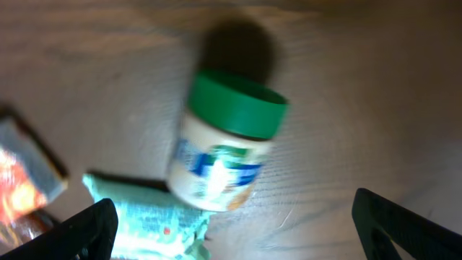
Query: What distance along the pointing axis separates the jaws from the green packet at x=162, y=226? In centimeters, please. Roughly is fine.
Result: 8 centimeters
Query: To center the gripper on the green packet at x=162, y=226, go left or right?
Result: left
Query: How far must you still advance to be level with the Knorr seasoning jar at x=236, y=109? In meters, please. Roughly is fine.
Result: 0.05 meters
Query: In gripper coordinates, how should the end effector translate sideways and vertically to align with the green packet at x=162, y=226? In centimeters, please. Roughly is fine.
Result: left by 6 centimeters / down by 9 centimeters
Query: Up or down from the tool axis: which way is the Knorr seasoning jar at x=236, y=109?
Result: up
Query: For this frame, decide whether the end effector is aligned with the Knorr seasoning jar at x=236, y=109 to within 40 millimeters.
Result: yep
